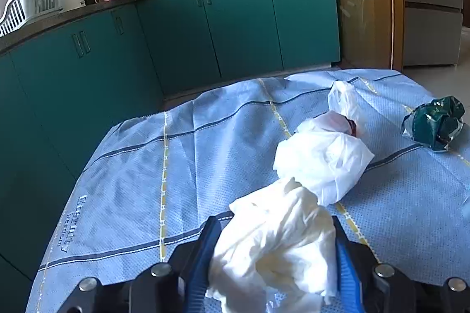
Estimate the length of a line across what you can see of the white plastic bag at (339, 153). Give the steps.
Actual span ≈ 6.3 cm
Edge pixels: (304, 121), (362, 174)
Span in pixels = √((362 − 304)² + (174 − 121)²) = 79 px
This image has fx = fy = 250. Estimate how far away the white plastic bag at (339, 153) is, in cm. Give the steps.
Depth = focal length × actual span / span in pixels = 250 × 6.3 / 79 = 19.9 cm
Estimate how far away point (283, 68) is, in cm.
166.1
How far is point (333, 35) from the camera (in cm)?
155.9
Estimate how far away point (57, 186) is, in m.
0.529
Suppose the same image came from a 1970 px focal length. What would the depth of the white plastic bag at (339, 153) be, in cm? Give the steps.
Depth = focal length × actual span / span in pixels = 1970 × 6.3 / 79 = 157.1 cm
